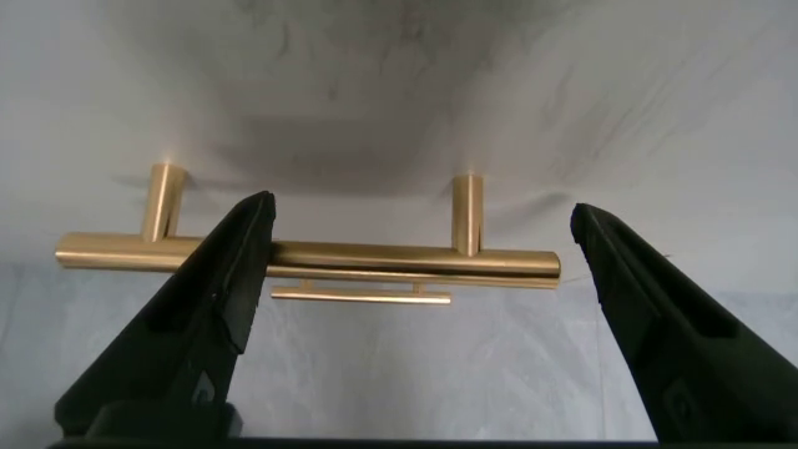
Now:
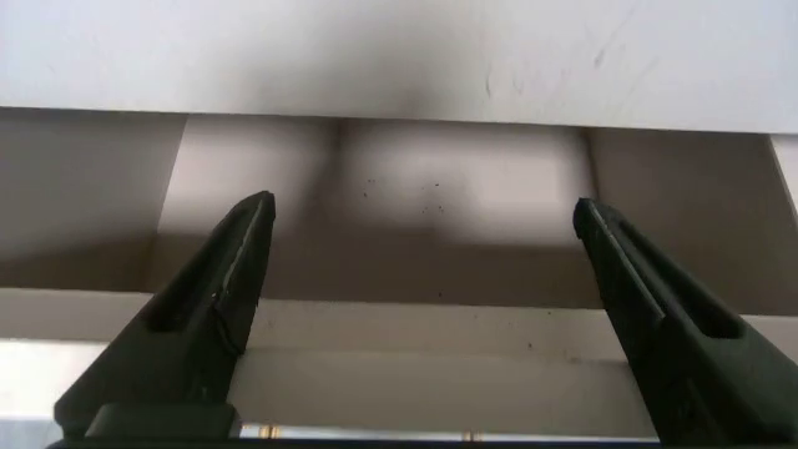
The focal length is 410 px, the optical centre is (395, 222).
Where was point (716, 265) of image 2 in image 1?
out of view
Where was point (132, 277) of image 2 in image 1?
out of view
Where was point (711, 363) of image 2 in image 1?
on the gripper
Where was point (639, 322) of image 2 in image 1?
on the gripper
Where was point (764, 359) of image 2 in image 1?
on the gripper
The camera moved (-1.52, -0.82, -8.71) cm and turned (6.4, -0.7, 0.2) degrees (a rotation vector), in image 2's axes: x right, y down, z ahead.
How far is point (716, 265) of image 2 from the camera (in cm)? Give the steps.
Match in image 1: out of view, so can't triangulate
Depth ≈ 19.2 cm
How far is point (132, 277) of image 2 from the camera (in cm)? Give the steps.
Match in image 1: out of view, so can't triangulate
Depth ≈ 26.7 cm
